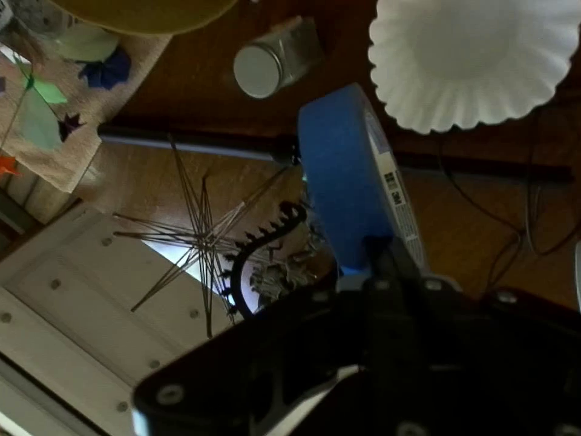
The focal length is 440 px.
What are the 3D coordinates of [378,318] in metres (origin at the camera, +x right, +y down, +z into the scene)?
(0.020, 0.023, 0.102)

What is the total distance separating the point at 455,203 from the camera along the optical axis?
0.482m

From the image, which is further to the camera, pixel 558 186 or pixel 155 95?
pixel 155 95

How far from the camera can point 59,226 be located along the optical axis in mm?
1577

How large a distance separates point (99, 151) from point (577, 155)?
604 millimetres

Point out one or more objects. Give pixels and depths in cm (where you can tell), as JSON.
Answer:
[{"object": "tape", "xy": [340, 175], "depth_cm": 16.6}, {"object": "wire ornament", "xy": [204, 240]}, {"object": "fluted white bowl", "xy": [471, 55], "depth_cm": 39.2}, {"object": "black rod", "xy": [200, 142], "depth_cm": 53.6}]

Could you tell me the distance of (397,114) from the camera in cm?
40.5

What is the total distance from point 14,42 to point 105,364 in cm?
118.9

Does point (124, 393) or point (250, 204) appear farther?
point (124, 393)

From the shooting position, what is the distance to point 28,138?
1.682 ft

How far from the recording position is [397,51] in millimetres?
386

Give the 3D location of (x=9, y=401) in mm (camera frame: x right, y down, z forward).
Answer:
(-826, 541, 1321)

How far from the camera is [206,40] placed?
0.493 meters

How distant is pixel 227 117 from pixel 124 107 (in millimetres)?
156

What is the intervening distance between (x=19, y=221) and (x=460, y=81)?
1.510m

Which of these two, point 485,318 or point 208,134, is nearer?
point 485,318

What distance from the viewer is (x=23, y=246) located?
148.1 cm

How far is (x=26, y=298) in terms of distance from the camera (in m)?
1.478
